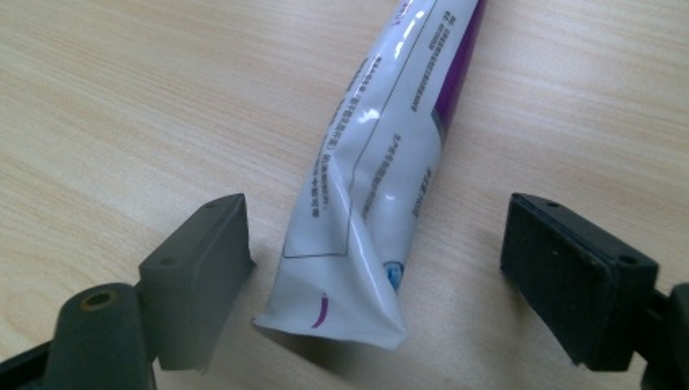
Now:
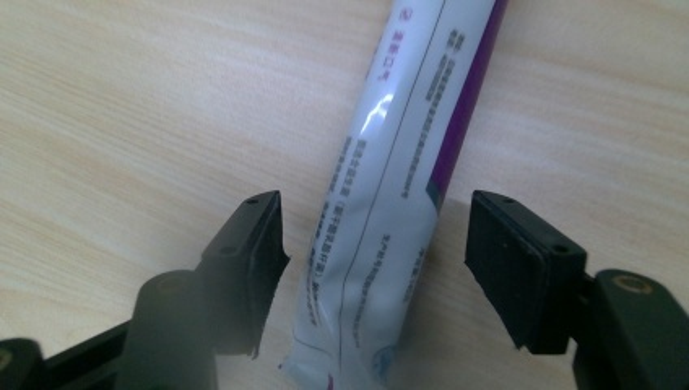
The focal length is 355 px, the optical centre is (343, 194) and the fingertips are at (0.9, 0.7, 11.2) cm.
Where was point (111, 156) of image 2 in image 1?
[118, 111]
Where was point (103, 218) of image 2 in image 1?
[89, 163]
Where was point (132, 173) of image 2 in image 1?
[136, 125]
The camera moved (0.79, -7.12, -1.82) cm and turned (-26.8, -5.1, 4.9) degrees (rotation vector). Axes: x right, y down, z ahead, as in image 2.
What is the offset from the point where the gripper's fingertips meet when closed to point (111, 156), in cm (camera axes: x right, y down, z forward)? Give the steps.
Same point in image 1: (118, 111)
Lens distortion: small
With the camera's turn undone = (118, 111) rotated by (26.8, 5.1, -4.9) degrees = (98, -65)
Parallax in y = -65 - 156 = -221 px
Pixels from centre = -65 - 194 = -259 px
Depth = (focal length * move down - pixels from centre * move ahead) / parallax = (355 * (-7.12) - (-259) * (-1.82)) / (-221) = (-2527.6 - 471.38) / (-221) = -2998.98 / (-221) = 13.6 cm
Right of the camera = (x - centre x) * depth / focal length = (111 - 343) * 13.6 / 355 = -8.9 cm
Down from the camera = (y - centre y) * depth / focal length = (156 - 194) * 13.6 / 355 = -1.5 cm
Offset = (right, down, depth) - fingertips = (-8.9, -1.5, 13.6) - (0.9, 0.7, 11.2) = (-9.8, -2.2, 2.4) cm
Between the fingers? no
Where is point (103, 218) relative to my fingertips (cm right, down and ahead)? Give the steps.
Same point in image 1: (89, 163)
Lens distortion: small
With the camera's turn undone = (89, 163) rotated by (26.8, 5.1, -4.9) degrees = (92, 7)
Parallax in y = 7 - 218 = -211 px
Pixels from centre = 7 - 194 = -187 px
Depth = (focal length * move down - pixels from centre * move ahead) / parallax = (355 * (-7.12) - (-187) * (-1.82)) / (-211) = (-2527.6 - 340.34) / (-211) = -2867.94 / (-211) = 13.6 cm
Right of the camera = (x - centre x) * depth / focal length = (103 - 343) * 13.6 / 355 = -9.2 cm
Down from the camera = (y - centre y) * depth / focal length = (218 - 194) * 13.6 / 355 = 0.9 cm
Offset = (right, down, depth) - fingertips = (-9.2, 0.9, 13.6) - (0.9, 0.7, 11.2) = (-10.1, 0.2, 2.4) cm
Between the fingers? no
